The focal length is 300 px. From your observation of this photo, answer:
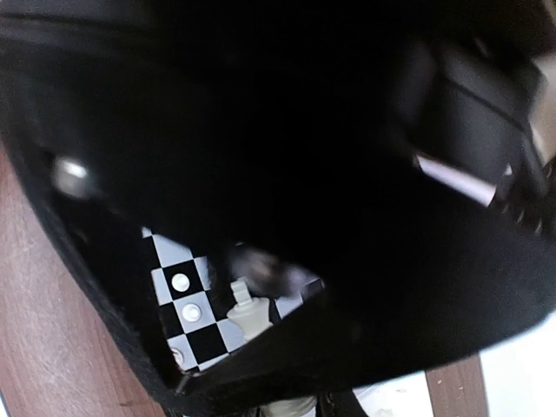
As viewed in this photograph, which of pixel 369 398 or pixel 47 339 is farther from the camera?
pixel 369 398

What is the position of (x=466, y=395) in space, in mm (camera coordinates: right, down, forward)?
(352, 364, 408)

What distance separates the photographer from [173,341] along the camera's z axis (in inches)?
9.03

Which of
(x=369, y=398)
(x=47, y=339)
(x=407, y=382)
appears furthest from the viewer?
(x=407, y=382)

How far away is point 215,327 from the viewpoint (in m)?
0.25

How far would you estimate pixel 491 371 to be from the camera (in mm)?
465

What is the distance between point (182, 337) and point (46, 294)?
0.13 metres

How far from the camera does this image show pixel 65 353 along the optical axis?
190 mm

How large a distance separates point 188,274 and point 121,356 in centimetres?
10.3

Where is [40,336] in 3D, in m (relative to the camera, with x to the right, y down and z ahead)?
(-0.215, 0.116, 0.182)

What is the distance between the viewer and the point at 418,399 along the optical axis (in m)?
0.32

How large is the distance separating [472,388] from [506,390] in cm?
12.6

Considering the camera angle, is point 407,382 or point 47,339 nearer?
point 47,339

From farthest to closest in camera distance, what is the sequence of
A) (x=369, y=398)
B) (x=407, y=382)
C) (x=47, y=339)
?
(x=407, y=382)
(x=369, y=398)
(x=47, y=339)

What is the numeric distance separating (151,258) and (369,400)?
31.5 cm

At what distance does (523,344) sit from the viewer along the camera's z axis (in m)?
0.41

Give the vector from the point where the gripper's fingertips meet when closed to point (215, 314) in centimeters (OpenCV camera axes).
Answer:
(-6.4, 4.5, 16.4)

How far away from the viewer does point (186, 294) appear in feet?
0.82

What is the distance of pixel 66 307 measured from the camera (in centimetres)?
20.5

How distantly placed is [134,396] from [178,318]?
90 millimetres

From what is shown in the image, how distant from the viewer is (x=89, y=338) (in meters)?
0.21

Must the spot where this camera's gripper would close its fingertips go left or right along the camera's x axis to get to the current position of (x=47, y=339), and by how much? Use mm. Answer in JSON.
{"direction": "left", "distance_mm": 210}

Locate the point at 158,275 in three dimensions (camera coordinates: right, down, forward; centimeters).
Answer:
(-11.1, 6.3, 24.5)

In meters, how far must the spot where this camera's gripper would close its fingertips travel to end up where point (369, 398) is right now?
0.32

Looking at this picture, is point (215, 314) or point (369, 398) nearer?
point (215, 314)

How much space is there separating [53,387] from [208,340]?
159 mm
